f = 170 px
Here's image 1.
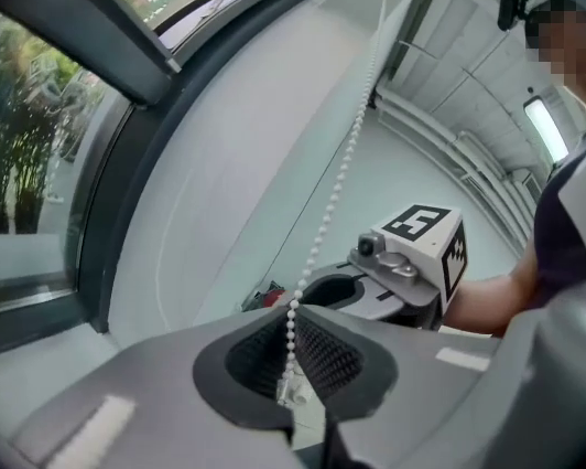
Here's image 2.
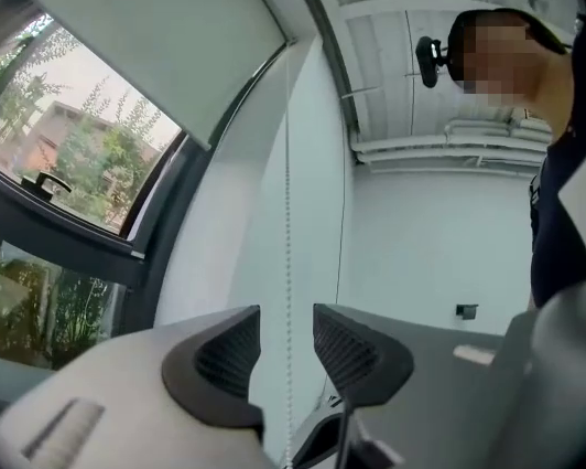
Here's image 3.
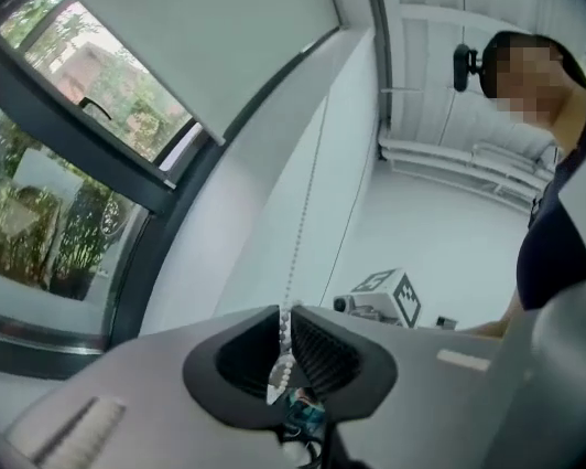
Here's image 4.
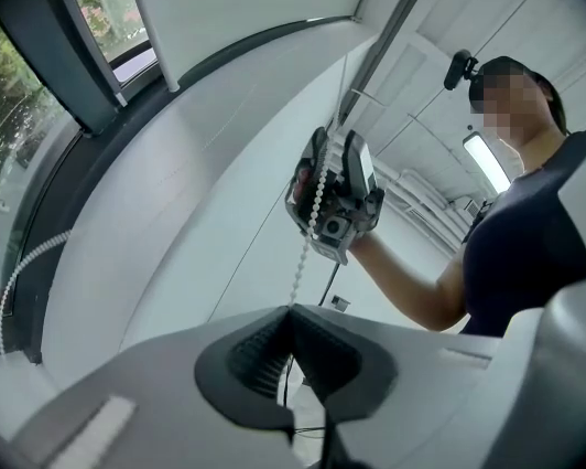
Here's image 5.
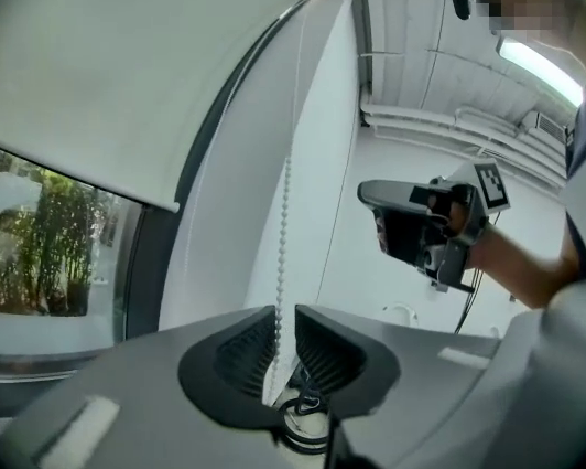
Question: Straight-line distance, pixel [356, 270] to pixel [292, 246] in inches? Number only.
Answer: 54.9

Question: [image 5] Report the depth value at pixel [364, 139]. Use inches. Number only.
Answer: 68.6

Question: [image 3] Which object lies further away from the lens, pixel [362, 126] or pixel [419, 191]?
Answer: pixel [419, 191]

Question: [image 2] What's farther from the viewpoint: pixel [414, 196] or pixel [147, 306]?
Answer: pixel [414, 196]

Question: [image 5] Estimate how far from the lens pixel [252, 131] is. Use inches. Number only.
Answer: 12.1

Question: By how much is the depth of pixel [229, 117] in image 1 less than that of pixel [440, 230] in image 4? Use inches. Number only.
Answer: 67.1

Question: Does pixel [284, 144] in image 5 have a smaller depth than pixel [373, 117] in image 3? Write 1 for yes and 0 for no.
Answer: 1

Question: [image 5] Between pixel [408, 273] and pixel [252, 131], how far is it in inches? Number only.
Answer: 70.3

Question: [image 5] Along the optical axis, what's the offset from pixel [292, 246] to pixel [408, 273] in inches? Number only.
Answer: 41.5

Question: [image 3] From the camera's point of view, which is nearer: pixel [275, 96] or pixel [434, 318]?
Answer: pixel [275, 96]

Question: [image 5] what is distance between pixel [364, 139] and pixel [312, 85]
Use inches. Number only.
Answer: 73.2

